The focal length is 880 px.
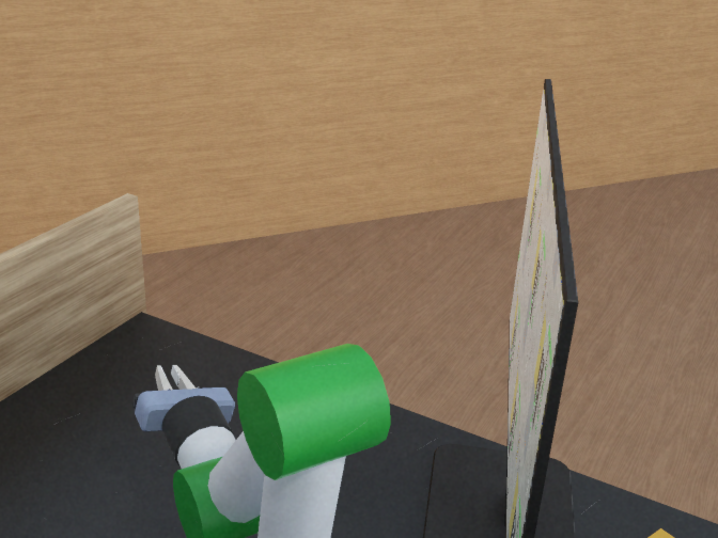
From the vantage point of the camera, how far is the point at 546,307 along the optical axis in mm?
719

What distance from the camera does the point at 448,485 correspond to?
1072 millimetres

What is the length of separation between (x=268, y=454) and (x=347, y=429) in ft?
0.20

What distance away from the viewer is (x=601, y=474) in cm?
251.2

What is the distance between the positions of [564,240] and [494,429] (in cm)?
206.9

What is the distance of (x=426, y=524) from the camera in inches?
39.81

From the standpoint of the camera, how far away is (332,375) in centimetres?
63.2

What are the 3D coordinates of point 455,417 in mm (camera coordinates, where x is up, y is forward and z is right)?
(-456, 2708, 295)

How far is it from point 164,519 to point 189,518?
204 mm

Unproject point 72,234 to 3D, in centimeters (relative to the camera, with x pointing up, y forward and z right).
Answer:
(4.9, 122.5, -40.4)

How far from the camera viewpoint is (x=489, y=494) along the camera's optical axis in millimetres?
1061

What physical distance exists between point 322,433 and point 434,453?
53.7cm

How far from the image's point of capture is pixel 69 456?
1.10 metres

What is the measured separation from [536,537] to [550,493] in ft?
0.26

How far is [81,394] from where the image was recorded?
3.971 ft

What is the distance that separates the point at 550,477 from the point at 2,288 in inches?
29.18

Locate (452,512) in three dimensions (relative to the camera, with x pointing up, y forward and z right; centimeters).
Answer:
(-28.4, 103.0, 10.9)

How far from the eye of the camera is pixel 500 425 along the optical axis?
2.69 metres
